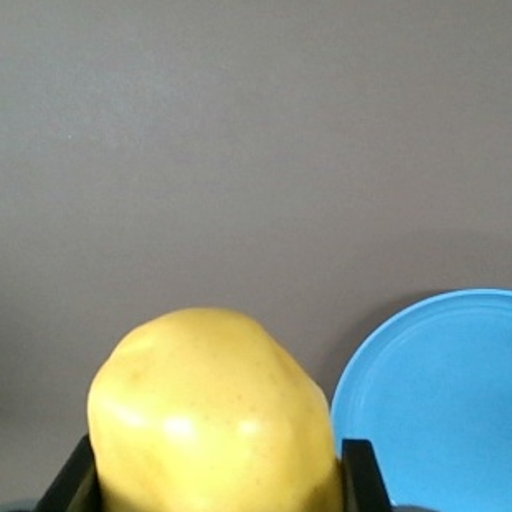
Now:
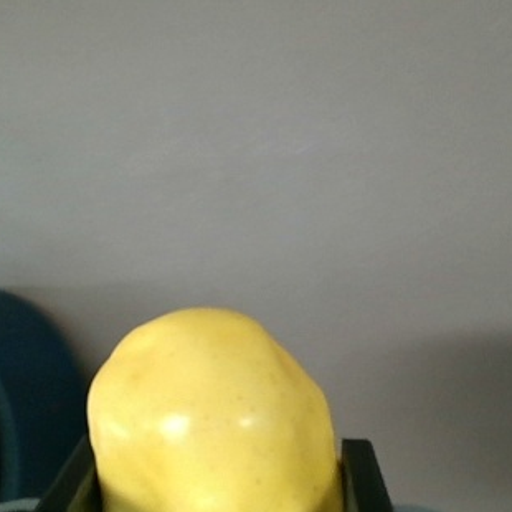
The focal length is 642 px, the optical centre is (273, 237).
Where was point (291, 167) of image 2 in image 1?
[52, 151]
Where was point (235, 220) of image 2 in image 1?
[4, 185]
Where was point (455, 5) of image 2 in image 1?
[188, 48]
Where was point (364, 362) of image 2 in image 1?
[87, 309]
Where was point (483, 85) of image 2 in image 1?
[199, 113]
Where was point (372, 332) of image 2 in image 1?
[96, 288]
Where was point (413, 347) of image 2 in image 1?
[124, 303]
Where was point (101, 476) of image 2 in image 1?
on the gripper
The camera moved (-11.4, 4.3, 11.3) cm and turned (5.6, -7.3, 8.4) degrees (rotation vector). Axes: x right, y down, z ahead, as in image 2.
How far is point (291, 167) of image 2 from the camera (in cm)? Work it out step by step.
Same point in image 1: (52, 151)
Lens distortion: small
With the camera's turn undone = (52, 151) rotated by (-5.6, 7.3, -8.4) degrees = (136, 242)
Disparity in x = 136 - 291 = -155 px
Pixels from centre = 136 - 273 = -137 px
Depth = (focal length * move right - pixels from centre * move ahead) / disparity = (642 * (-11.4) - (-137) * 11.3) / (-155) = (-7318.8 - (-1548.1)) / (-155) = -5770.7 / (-155) = 37.2 cm
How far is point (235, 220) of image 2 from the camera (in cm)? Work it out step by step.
Same point in image 1: (4, 185)
Lens distortion: small
With the camera's turn undone = (4, 185) rotated by (-5.6, 7.3, -8.4) degrees = (96, 281)
Disparity in x = 96 - 235 = -139 px
Pixels from centre = 96 - 273 = -177 px
Depth = (focal length * move right - pixels from centre * move ahead) / disparity = (642 * (-11.4) - (-177) * 11.3) / (-139) = (-7318.8 - (-2000.1)) / (-139) = -5318.7 / (-139) = 38.3 cm
